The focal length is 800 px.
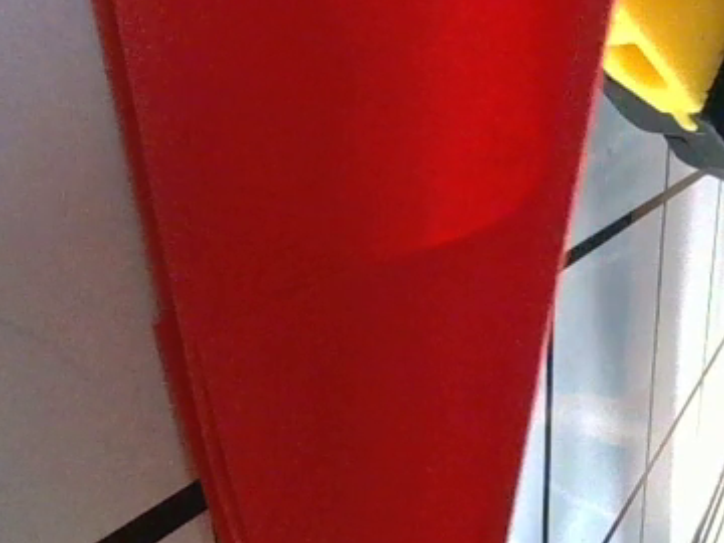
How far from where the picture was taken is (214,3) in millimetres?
75

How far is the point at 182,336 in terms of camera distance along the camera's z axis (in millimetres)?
81

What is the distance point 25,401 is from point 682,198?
0.812 feet

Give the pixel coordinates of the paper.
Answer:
[358, 194]

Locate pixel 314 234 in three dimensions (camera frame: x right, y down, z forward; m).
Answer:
(-0.005, -0.004, 0.086)

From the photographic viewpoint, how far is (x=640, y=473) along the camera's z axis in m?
0.265

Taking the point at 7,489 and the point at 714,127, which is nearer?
the point at 7,489

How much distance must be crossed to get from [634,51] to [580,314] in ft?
0.272

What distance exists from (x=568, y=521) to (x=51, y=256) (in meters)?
0.166

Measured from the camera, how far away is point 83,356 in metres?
0.073

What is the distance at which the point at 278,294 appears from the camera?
87 mm

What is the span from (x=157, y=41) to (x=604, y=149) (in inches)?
5.47

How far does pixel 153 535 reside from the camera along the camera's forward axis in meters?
0.081

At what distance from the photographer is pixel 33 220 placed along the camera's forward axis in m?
0.068

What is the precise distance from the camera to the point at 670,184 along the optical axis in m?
0.252

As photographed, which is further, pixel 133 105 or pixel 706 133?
pixel 706 133

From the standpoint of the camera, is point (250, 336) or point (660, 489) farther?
point (660, 489)

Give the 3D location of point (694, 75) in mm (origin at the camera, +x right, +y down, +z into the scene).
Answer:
(50, -29, 115)
